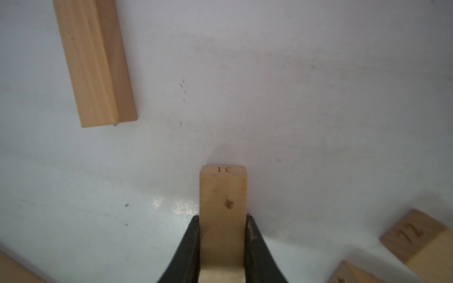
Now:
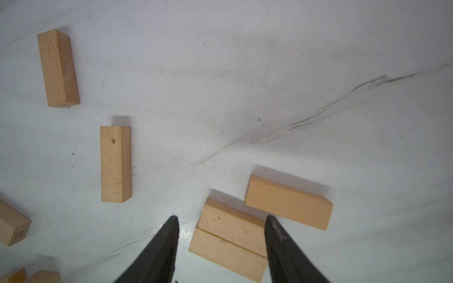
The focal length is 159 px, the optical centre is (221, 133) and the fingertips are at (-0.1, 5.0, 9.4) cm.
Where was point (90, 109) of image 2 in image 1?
[156, 129]
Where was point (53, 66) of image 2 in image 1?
[89, 46]
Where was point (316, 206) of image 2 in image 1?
out of view
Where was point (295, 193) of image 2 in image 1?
out of view
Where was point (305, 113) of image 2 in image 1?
out of view
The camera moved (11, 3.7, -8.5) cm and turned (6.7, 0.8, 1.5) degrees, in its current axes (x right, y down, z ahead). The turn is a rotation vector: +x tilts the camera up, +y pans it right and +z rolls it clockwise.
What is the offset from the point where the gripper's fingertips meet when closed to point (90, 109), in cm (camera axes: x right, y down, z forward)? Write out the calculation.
Same point in image 1: (156, 129)
Lens distortion: small
Without the rotation = (156, 129) rotated by (-6.7, -0.8, -1.5) degrees = (153, 149)
Shift in x = 153 − 90 = 63 px
Pixels from centre = 153 − 221 = -68 px
Depth = (focal length × move right − pixels from centre × move ahead) / shift = (159 × 11 − (-68) × (-8.5)) / 63 = (1749 − 578) / 63 = 1171 / 63 = 18.6 cm
Right of the camera = (x − centre x) × depth / focal length = (90 − 221) × 18.6 / 159 = -15.3 cm
Down from the camera = (y − centre y) × depth / focal length = (109 − 133) × 18.6 / 159 = -2.8 cm
Offset = (right, down, depth) − fingertips = (-15.3, -2.8, 18.6) − (-0.1, 5.0, 9.4) = (-15.2, -7.8, 9.2) cm
Between the fingers? no
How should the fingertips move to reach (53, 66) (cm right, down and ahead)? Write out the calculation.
Same point in image 1: (89, 46)
Lens distortion: small
Without the rotation = (89, 46) rotated by (-6.7, -0.8, -1.5) degrees = (90, 71)
Shift in x = 90 − 53 = 37 px
Pixels from centre = 90 − 221 = -131 px
Depth = (focal length × move right − pixels from centre × move ahead) / shift = (159 × 11 − (-131) × (-8.5)) / 37 = (1749 − 1113.5) / 37 = 635.5 / 37 = 17.2 cm
Right of the camera ≈ -18.3 cm
Down from the camera ≈ -6.9 cm
Offset = (right, down, depth) − fingertips = (-18.3, -6.9, 17.2) − (-0.1, 5.0, 9.4) = (-18.2, -11.9, 7.8) cm
Between the fingers? no
